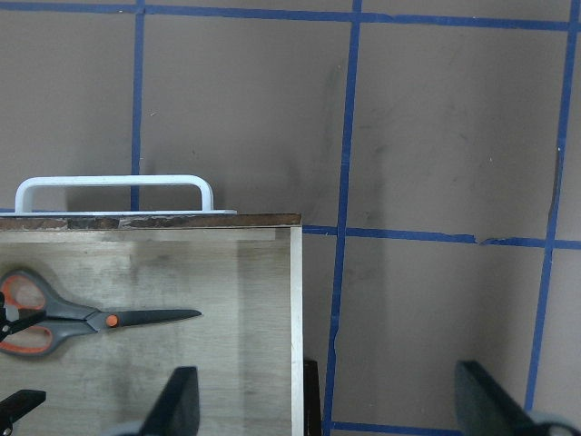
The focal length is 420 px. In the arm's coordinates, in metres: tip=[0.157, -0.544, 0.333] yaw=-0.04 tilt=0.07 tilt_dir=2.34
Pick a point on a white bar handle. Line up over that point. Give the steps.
White bar handle: pixel (24, 194)
Spot straight below the gripper: (318, 254)
Error right in the picture ≈ -0.254 m
Error up in the picture ≈ 0.073 m
Picture right, in the arm's axes = (cos(yaw), sin(yaw)) = (cos(-0.04), sin(-0.04)) = (0.999, -0.040)
Picture up, in the arm's axes = (-sin(yaw), cos(yaw)) = (0.040, 0.999)
Move = error right × picture right + error up × picture up = -0.254 × (0.999, -0.040) + 0.073 × (0.040, 0.999) = (-0.251, 0.083) m
New position = tip + move = (0.157, -0.544) + (-0.251, 0.083) = (-0.094, -0.461) m
Distance to move = √((-0.251)² + 0.083²) = 0.264 m
Already lined up (within 0.02 m)? 0.264 ≥ 0.02, so no
